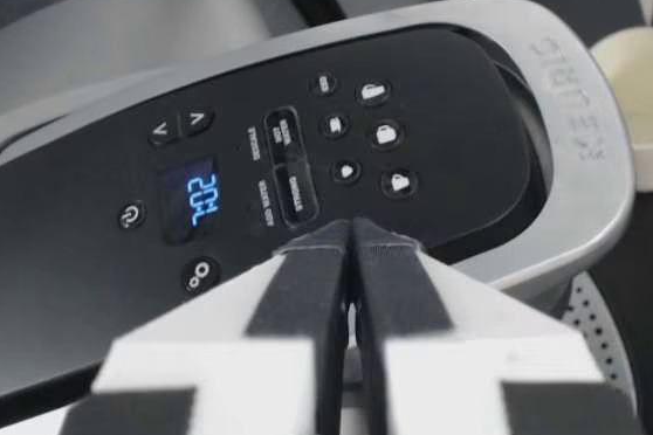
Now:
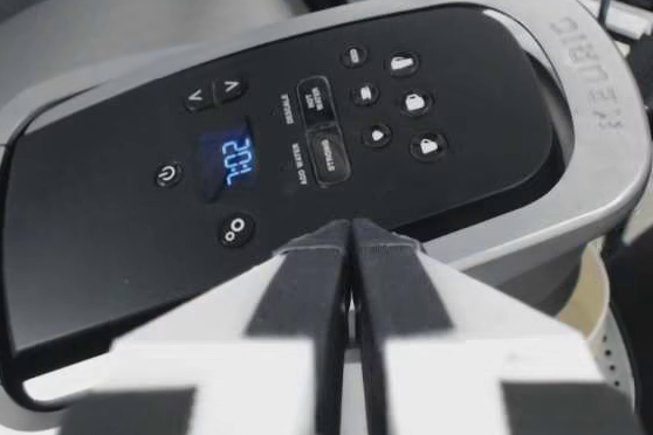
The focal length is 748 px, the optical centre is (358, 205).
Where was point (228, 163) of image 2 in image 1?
[194, 201]
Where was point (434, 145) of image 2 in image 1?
[406, 181]
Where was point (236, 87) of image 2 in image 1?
[202, 119]
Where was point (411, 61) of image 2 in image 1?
[383, 89]
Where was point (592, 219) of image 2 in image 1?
[573, 258]
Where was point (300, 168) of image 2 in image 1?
[266, 208]
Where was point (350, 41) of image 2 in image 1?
[320, 67]
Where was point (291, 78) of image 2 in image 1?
[259, 109]
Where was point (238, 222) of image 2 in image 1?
[202, 267]
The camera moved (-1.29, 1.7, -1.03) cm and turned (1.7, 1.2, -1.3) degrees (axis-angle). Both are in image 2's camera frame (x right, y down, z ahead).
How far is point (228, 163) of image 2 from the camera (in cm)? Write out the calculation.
In image 1: (194, 201)
Lens distortion: small
Corrected for the turn = (194, 201) rotated by (-1.7, -1.2, 1.3) degrees = (177, 219)
Disparity in y = 219 - 163 = 56 px
Pixels from centre = 219 - 205 = 14 px
Depth = (focal length × move down - pixels from centre × move ahead) / disparity = (748 × 1.7 - 14 × (-1.03)) / 56 = (1271.6 - (-14.42)) / 56 = 1286.02 / 56 = 23.0 cm
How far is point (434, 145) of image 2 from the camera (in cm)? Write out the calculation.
In image 1: (406, 181)
Lens distortion: small
Corrected for the turn = (406, 181) rotated by (-1.7, -1.2, 1.3) degrees = (391, 204)
Disparity in y = 204 - 145 = 59 px
Pixels from centre = 204 - 205 = -1 px
Depth = (focal length × move down - pixels from centre × move ahead) / disparity = (748 × 1.7 - (-1) × (-1.03)) / 59 = (1271.6 - 1.03) / 59 = 1270.57 / 59 = 21.5 cm
